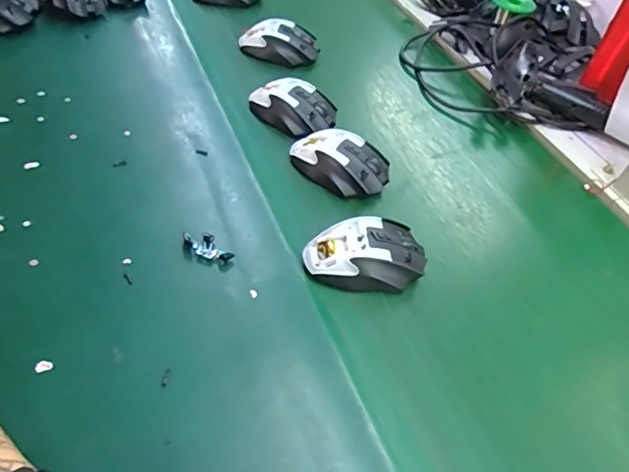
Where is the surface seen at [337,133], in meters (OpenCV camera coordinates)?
(0.027, -0.117, 0.582)

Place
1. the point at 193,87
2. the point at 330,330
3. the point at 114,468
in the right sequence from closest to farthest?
1. the point at 114,468
2. the point at 330,330
3. the point at 193,87

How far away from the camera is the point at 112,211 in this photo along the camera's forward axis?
0.51m

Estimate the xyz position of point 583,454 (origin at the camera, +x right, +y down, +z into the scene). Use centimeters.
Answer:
(28.7, 23.4, 55.2)

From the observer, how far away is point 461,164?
2.103 ft

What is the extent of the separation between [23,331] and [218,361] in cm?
16.0

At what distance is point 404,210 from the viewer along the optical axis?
564 millimetres

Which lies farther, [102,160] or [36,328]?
[102,160]

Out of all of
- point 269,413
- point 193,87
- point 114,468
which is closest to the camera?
point 114,468

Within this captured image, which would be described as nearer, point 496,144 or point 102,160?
point 102,160

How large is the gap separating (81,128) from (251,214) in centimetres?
23.9

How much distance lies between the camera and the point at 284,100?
62.7 centimetres

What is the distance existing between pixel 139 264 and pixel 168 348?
0.10 meters

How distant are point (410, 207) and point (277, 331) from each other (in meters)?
0.22

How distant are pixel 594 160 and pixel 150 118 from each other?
0.56 m

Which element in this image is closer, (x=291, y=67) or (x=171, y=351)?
(x=171, y=351)

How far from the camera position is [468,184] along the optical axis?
2.022 ft

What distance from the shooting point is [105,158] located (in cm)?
55.5

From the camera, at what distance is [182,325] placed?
0.43 meters

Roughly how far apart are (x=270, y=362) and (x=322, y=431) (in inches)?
2.71

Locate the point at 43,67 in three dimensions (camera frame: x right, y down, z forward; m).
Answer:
(-0.351, -0.219, 0.652)

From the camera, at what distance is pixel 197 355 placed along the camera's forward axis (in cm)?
41.5

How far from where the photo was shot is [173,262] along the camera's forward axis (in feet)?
1.55
